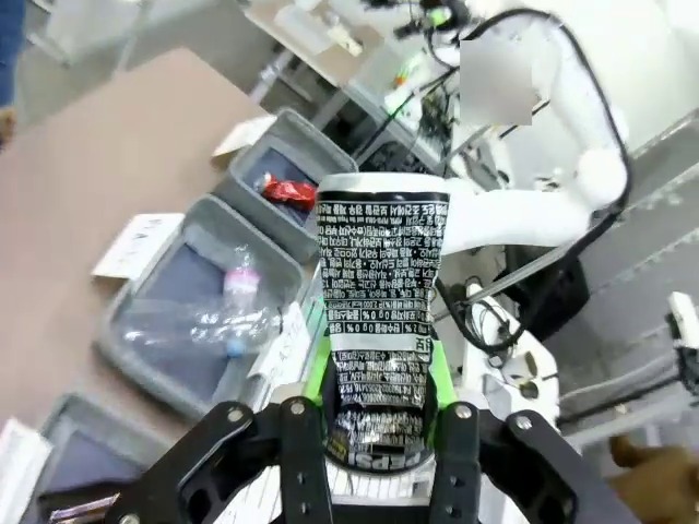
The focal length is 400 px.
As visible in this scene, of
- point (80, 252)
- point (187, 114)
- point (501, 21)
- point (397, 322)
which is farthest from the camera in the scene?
point (187, 114)

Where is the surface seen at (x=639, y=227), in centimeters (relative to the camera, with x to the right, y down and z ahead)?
(233.0, -32.5, 257.8)

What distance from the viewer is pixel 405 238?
12.2 centimetres

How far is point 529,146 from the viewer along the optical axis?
2.960 metres

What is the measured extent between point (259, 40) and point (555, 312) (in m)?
2.895

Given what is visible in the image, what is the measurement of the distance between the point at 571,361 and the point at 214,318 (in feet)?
9.432

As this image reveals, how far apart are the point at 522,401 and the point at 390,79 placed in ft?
5.768

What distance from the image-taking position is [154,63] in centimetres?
75.6

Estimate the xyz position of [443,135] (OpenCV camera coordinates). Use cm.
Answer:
(51.3, -71.8, 203.4)

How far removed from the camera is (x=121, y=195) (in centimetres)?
58.5

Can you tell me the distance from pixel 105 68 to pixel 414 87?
69.03 inches

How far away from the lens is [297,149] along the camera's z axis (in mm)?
881

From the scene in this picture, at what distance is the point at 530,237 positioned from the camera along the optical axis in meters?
0.714

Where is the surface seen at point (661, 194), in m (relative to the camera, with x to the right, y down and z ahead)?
(2.545, -0.598, 2.485)

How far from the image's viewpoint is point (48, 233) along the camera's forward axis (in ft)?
1.552

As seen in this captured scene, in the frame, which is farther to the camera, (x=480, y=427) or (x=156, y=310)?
(x=156, y=310)

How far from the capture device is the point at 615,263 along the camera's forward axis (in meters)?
2.667

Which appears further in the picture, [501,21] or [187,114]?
[187,114]

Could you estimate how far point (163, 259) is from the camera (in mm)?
573

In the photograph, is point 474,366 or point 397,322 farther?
point 474,366

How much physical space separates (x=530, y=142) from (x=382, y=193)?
3328 millimetres

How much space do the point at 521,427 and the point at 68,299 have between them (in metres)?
0.573

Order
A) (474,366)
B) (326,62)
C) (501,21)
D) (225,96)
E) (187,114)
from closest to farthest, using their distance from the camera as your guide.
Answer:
(501,21) → (187,114) → (225,96) → (474,366) → (326,62)
